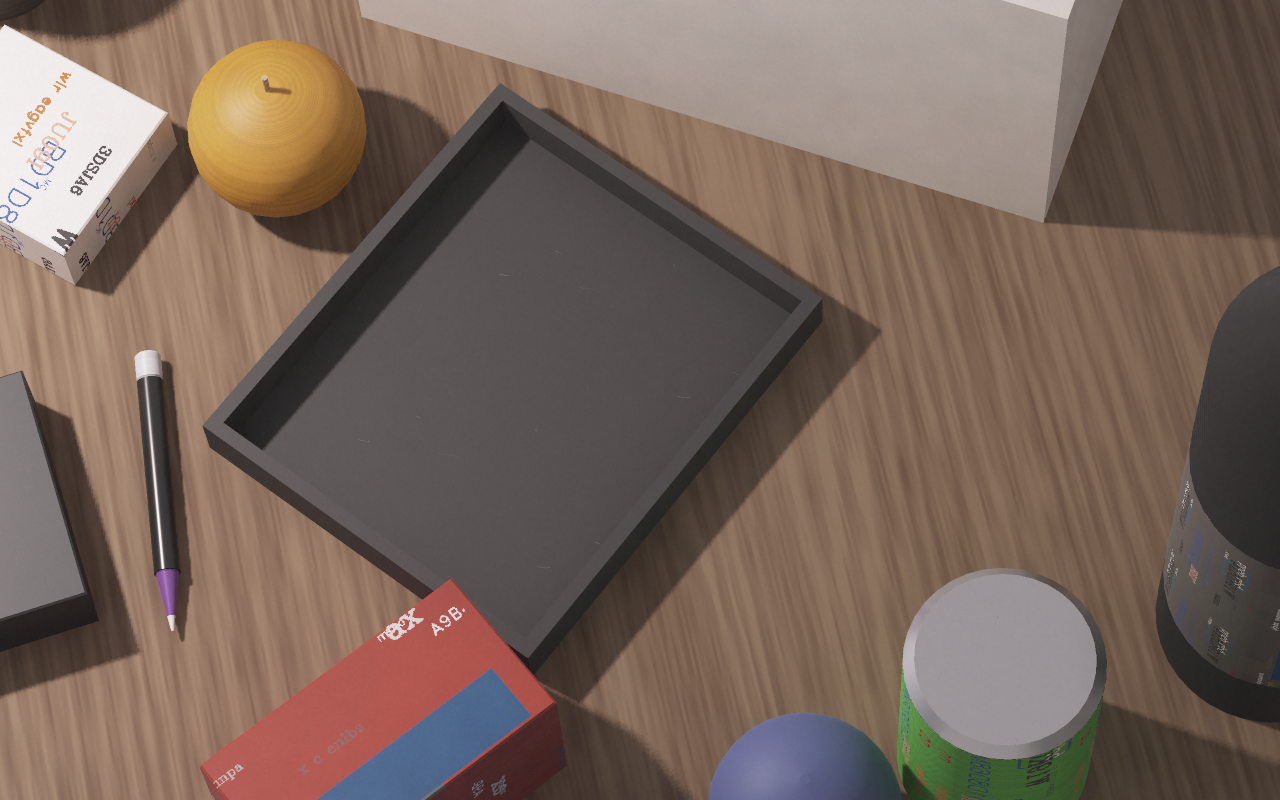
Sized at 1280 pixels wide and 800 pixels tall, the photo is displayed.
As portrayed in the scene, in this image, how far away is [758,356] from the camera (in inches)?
64.71

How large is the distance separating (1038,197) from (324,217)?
293 mm

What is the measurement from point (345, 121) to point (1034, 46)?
286 millimetres

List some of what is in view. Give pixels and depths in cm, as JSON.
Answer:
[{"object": "can", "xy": [1000, 691], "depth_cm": 149.0}, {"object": "pen", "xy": [158, 478], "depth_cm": 164.4}]

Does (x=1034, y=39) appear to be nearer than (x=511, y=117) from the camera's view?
Yes

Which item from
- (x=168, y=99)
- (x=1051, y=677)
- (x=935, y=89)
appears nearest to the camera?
(x=1051, y=677)

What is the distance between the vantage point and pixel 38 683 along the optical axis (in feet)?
5.322

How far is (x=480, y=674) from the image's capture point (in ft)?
5.049

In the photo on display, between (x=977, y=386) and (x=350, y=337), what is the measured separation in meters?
0.254

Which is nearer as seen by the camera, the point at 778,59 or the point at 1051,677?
the point at 1051,677

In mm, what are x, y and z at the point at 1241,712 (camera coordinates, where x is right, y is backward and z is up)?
(232, -1593, -121)

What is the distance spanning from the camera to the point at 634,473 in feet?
5.399

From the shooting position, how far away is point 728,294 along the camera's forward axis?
167.6 centimetres

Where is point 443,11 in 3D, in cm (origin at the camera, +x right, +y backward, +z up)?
(-8.1, -170.7, 16.1)

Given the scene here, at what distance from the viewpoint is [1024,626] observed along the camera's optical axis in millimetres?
1500

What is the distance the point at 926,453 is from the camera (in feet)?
5.407

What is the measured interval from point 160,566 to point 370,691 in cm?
13.4

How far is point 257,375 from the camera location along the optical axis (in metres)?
1.648
